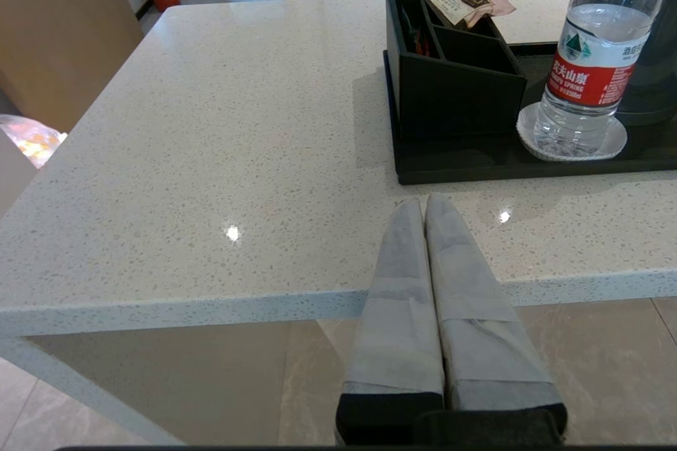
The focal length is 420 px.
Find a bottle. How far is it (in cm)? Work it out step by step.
Position in the image: (606, 27)
Edge pixels: (552, 66), (625, 85)
Size in pixels = √((625 - 552)² + (85 - 66)²) = 75 px
True size ≈ 5.9 cm
Depth = focal length × true size / size in pixels = 420 × 5.9 / 75 = 33.0 cm
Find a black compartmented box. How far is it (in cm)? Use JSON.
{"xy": [456, 106], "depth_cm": 39.3}
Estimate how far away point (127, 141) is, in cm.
44.6
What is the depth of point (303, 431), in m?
1.054
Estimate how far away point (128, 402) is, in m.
0.475
